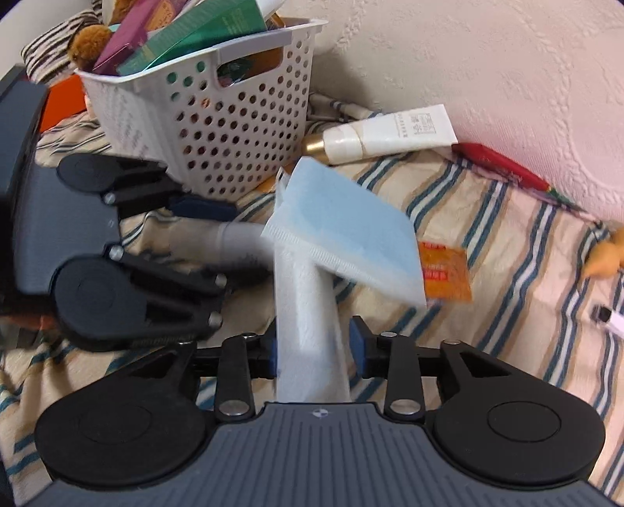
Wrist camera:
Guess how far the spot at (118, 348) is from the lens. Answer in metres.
about 0.101 metres
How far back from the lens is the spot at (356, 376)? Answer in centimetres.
about 16.6 centimetres
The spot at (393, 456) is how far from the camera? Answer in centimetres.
about 4.2 centimetres
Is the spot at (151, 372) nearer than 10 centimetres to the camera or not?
yes
